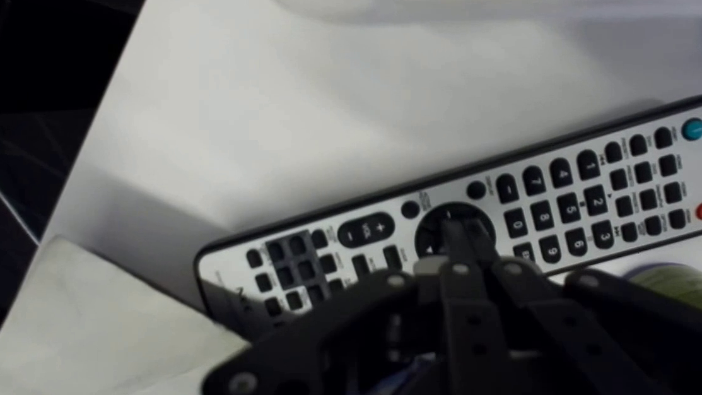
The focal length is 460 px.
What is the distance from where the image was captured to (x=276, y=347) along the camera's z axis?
3.80 inches

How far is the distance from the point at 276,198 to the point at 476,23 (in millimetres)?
105

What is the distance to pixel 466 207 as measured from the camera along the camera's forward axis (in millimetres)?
179

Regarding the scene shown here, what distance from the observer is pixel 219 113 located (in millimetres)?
187

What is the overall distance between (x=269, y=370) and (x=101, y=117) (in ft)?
0.478

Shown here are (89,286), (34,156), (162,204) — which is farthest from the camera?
(34,156)

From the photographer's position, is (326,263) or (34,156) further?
(34,156)

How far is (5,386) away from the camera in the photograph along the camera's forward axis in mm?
181

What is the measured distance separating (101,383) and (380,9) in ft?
0.577

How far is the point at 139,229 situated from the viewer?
0.656 feet

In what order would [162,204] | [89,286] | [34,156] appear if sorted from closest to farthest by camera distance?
[89,286] → [162,204] → [34,156]

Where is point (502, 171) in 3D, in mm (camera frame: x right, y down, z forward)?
(58, -10, 176)

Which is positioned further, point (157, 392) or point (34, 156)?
point (34, 156)

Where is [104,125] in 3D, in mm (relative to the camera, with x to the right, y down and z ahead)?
(-98, -29, 191)

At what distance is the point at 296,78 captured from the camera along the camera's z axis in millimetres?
183

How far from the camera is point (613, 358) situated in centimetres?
8.4

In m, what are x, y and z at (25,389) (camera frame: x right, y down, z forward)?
(-0.122, 0.072, 0.181)

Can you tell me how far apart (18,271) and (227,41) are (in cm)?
103.2

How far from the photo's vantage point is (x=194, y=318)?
172 mm

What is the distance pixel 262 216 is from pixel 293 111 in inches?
1.81

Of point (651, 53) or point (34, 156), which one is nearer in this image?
point (651, 53)

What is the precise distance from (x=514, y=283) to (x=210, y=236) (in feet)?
0.426

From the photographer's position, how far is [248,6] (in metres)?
0.178
